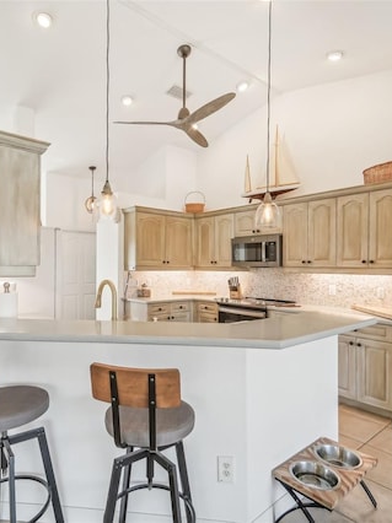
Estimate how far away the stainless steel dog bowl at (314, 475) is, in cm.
196.1
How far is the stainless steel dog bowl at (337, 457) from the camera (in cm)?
208.8
